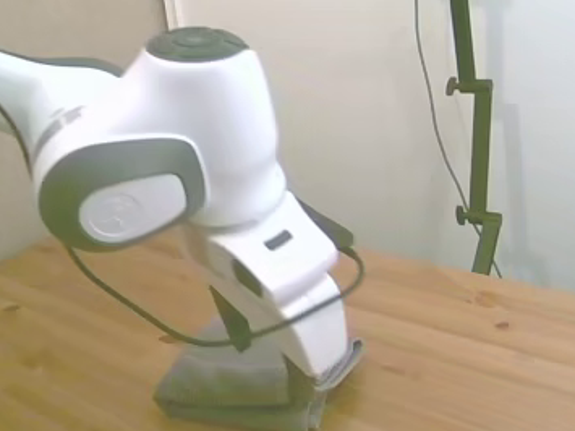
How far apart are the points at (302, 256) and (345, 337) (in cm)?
7.8
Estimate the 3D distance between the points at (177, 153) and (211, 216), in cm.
7.2
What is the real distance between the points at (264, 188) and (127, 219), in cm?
10.5
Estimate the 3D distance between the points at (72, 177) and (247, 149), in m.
0.12
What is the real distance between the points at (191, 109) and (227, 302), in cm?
25.4
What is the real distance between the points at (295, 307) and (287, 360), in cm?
10.4
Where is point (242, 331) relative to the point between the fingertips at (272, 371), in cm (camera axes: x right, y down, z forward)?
-2.9, -3.3, 1.7
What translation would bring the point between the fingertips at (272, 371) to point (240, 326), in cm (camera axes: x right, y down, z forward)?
-3.0, -3.9, 1.4
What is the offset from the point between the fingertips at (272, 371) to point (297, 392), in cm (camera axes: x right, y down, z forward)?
1.6, -0.4, -5.9
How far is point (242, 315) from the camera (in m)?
0.61
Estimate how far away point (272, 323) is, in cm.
50.0
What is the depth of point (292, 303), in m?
0.45
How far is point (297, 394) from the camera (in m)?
0.55
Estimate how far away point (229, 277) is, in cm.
53.8
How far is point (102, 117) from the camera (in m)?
0.41
